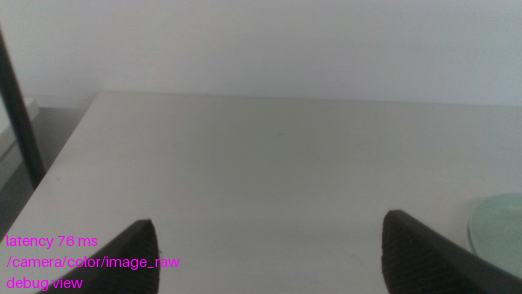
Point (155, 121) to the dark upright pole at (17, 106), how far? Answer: 19.6 centimetres.
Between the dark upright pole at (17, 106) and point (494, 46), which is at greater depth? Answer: Point (494, 46).
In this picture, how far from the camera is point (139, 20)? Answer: 57.2 centimetres.
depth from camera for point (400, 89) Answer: 64.6 centimetres.
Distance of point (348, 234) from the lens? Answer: 40.5 centimetres.
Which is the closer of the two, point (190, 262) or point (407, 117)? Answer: Point (190, 262).
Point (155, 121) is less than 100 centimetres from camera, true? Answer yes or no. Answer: Yes.
